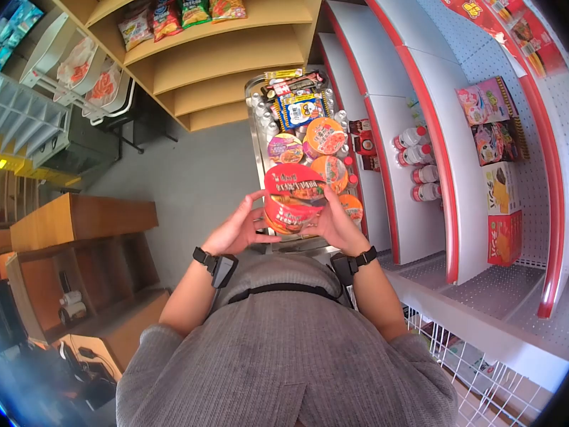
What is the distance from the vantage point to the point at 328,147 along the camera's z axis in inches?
27.95

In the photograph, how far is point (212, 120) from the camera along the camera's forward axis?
151.9cm

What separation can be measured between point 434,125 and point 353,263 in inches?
16.23

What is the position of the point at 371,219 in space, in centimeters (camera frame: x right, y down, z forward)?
(43.5, 3.3, 104.1)

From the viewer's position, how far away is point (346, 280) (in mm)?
438

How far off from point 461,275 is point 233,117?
1658 millimetres

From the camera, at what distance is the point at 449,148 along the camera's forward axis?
42.7 centimetres

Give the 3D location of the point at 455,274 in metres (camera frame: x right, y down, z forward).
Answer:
(0.458, 0.164, 0.435)

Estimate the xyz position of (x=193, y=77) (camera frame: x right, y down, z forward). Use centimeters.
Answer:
(-54.4, -82.7, 105.8)

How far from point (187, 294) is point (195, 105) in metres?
1.322

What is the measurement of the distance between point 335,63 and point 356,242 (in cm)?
111.3

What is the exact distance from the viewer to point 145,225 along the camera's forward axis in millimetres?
1340

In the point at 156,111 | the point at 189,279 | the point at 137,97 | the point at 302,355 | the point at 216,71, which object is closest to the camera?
the point at 302,355

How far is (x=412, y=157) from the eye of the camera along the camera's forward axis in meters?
0.680

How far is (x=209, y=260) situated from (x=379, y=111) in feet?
2.669

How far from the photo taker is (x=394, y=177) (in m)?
0.747

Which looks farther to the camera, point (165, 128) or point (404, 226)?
point (165, 128)

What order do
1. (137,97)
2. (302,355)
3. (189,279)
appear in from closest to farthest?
1. (302,355)
2. (189,279)
3. (137,97)

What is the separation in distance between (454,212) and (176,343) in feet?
2.205

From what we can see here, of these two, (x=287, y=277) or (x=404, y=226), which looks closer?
(x=287, y=277)

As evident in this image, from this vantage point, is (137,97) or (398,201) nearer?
(398,201)

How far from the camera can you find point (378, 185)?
1.035 m

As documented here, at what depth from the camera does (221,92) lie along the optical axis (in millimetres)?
1316
